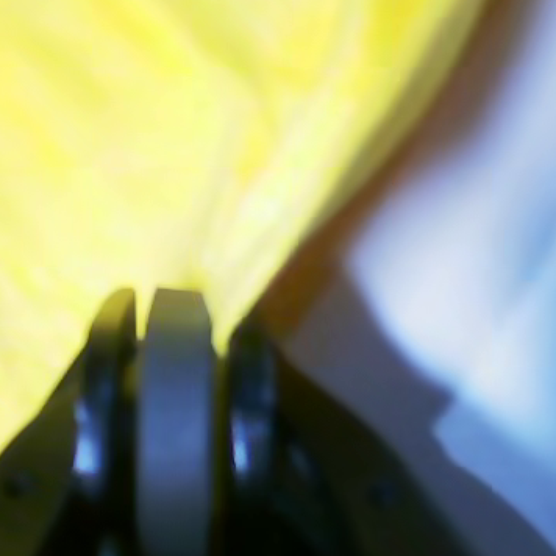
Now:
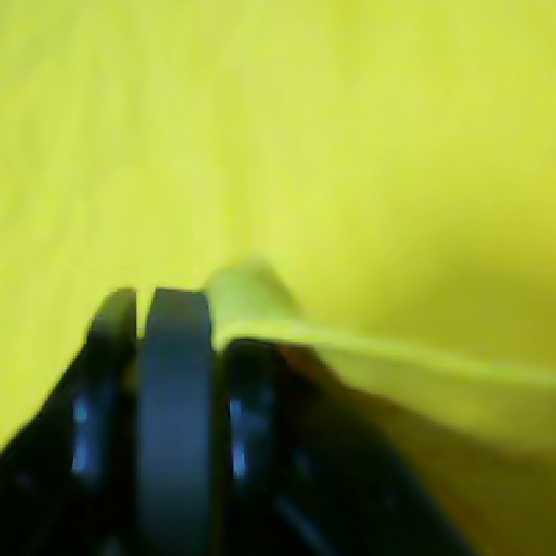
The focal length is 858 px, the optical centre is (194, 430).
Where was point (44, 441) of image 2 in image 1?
on the gripper
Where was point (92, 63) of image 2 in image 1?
out of view
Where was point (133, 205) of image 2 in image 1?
out of view
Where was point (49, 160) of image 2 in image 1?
out of view
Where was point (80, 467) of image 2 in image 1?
on the gripper
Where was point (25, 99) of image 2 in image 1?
out of view
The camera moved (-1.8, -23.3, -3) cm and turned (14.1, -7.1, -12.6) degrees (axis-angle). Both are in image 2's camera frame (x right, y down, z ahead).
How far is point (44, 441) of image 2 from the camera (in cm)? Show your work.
Same point in image 1: it moves with the camera, so can't triangulate
Depth by eye ≈ 9.0 cm
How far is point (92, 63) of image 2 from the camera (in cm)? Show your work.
Same point in image 1: out of view, so can't triangulate
Depth by eye ≈ 33.8 cm
